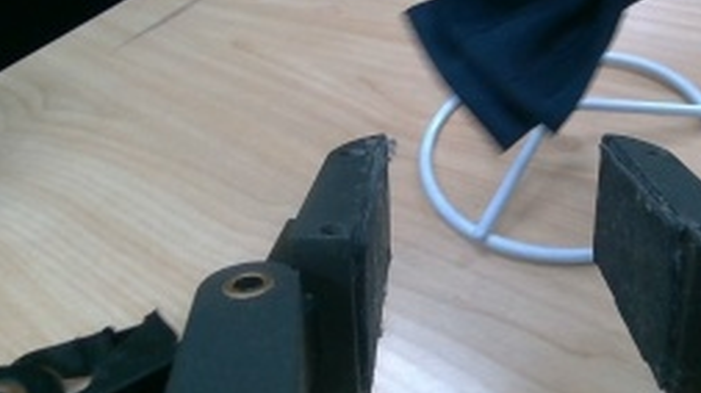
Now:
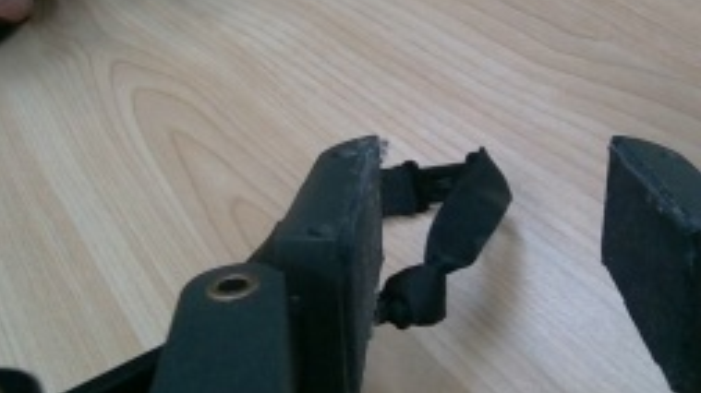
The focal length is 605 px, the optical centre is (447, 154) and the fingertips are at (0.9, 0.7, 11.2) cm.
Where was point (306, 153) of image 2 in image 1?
[39, 328]
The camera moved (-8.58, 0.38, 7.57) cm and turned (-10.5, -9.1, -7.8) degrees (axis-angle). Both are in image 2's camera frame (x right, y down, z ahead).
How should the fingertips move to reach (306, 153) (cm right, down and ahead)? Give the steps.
Same point in image 1: (39, 328)
Lens distortion: small
With the camera's turn undone = (39, 328) rotated by (10.5, 9.1, 7.8) degrees = (164, 159)
Shift in x = 164 − 306 = -142 px
Pixels from centre = 164 − 447 = -283 px
Depth = (focal length × move right − pixels from centre × move ahead) / shift = (605 × (-8.58) − (-283) × 7.57) / (-142) = (-5190.9 − (-2142.31)) / (-142) = -3048.59 / (-142) = 21.5 cm
Right of the camera = (x − centre x) × depth / focal length = (306 − 447) × 21.5 / 605 = -5.0 cm
Down from the camera = (y − centre y) × depth / focal length = (153 − 154) × 21.5 / 605 = 0.0 cm
From the fingertips = (right, down, depth) − fingertips = (-5.0, 0.0, 21.5) − (0.9, 0.7, 11.2) = (-5.9, -0.7, 10.3) cm
Is that point where the fingertips would close? no
